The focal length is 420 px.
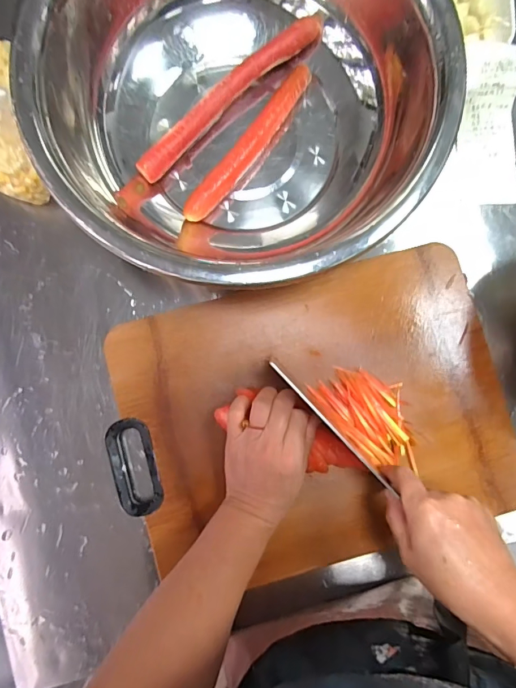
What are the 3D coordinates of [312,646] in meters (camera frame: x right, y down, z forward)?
(0.042, 0.237, 0.332)

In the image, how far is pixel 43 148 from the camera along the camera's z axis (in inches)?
14.29

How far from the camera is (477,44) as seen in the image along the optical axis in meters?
0.473

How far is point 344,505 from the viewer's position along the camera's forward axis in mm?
441

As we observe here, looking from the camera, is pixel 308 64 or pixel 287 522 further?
pixel 308 64

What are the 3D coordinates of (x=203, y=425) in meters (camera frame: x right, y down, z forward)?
(-0.057, 0.085, 0.443)

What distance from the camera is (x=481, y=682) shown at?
0.296 metres

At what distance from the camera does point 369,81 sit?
44.6 centimetres

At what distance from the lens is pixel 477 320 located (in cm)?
46.3

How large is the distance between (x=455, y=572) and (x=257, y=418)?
191mm

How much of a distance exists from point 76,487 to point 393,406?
0.346 meters

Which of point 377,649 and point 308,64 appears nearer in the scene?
point 377,649

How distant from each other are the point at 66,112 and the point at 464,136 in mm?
436

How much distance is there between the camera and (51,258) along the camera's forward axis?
471mm

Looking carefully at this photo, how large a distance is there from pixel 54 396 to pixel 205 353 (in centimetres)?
17.2

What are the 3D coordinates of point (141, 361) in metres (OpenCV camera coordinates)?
(-0.122, 0.019, 0.442)

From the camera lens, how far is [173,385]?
44.3 cm

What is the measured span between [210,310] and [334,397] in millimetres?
160

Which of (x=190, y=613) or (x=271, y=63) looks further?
(x=271, y=63)

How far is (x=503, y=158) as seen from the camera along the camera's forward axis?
49.9 centimetres

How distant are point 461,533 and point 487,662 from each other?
11.5 cm

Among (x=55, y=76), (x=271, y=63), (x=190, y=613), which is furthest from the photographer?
(x=271, y=63)

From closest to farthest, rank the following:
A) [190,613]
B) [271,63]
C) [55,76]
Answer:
[190,613], [55,76], [271,63]
